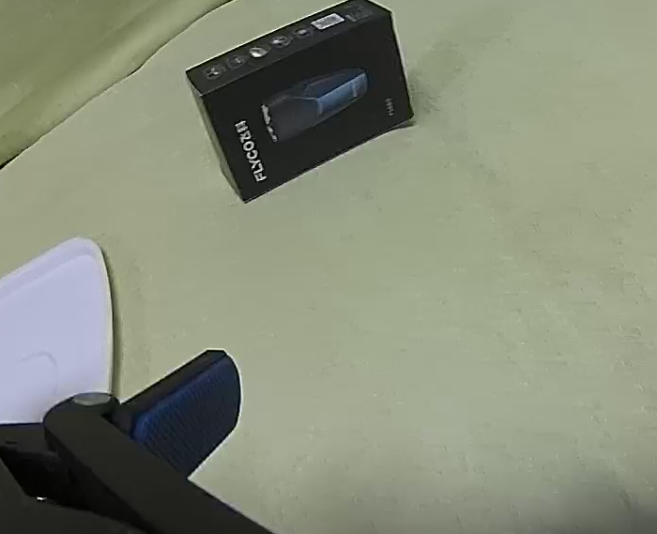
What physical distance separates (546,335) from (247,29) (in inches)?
16.82

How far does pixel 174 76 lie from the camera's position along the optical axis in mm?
605

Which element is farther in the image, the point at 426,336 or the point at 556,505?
the point at 426,336

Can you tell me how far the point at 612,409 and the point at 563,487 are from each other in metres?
0.040

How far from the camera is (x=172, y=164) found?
509mm

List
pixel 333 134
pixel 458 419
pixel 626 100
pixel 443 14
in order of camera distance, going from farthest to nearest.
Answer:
1. pixel 443 14
2. pixel 333 134
3. pixel 626 100
4. pixel 458 419

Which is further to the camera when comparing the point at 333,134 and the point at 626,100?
the point at 333,134

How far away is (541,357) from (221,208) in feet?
0.765

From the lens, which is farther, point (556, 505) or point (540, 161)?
point (540, 161)

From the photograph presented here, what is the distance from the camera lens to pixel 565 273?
0.323 m

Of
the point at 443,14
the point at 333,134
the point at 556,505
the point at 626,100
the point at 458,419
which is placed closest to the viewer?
the point at 556,505

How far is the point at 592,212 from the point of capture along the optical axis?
0.335 meters

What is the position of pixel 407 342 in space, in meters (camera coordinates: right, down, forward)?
(0.037, 0.036, 0.337)

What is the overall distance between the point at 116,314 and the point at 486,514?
0.260m

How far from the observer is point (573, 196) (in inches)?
13.59

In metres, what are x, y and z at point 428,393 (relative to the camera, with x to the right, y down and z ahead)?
(0.044, 0.058, 0.315)

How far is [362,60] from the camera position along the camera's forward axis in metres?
0.416

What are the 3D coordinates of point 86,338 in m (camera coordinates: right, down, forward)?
(-0.151, 0.046, 0.419)

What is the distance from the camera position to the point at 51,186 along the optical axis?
0.579 meters

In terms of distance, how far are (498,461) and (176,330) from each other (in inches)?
7.80

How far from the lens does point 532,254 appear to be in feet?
1.112

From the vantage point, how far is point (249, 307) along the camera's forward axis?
1.271 ft

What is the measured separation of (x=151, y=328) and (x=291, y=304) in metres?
0.092
